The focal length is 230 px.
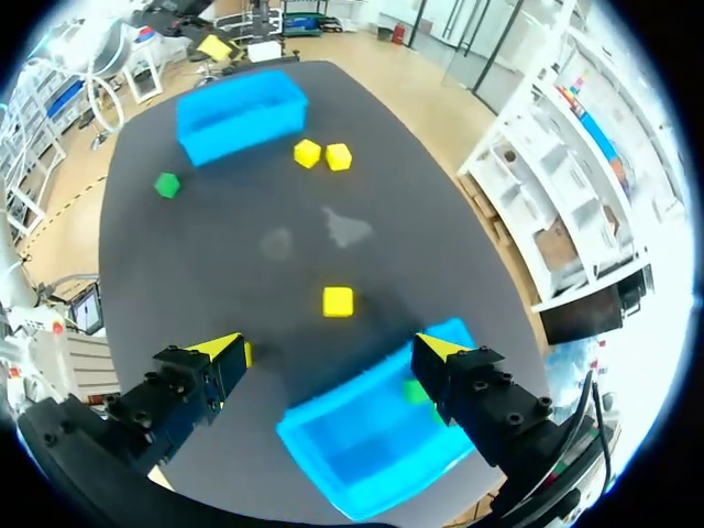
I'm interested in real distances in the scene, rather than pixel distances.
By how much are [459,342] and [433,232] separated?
178mm

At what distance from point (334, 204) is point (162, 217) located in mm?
290

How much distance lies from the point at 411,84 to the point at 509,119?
1.394 m

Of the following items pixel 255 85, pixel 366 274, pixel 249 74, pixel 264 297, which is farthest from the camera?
pixel 249 74

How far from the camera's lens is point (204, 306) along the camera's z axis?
0.265 metres

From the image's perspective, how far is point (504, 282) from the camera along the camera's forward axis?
329 millimetres

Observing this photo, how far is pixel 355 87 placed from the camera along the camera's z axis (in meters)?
0.485

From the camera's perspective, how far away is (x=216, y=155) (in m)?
0.341

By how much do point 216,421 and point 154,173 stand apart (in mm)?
445

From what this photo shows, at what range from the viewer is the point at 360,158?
38.3 cm

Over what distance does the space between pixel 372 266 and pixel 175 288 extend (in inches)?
11.00

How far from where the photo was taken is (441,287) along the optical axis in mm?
312

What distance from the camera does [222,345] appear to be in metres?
0.084

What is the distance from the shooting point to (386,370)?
19.9cm

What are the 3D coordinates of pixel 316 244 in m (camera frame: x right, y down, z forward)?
(-0.029, -0.016, 0.315)

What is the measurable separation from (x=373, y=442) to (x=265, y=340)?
191mm

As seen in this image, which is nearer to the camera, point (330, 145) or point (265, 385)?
point (265, 385)

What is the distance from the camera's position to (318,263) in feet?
1.001

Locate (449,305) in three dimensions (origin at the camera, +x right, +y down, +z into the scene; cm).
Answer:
(16.0, 7.0, 30.4)

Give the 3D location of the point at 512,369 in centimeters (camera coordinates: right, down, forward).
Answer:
(29.1, 18.8, 27.3)

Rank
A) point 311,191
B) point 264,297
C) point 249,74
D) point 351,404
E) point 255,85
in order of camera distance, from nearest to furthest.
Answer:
point 351,404
point 264,297
point 311,191
point 255,85
point 249,74

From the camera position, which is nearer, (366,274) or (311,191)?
(366,274)

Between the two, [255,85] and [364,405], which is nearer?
[364,405]
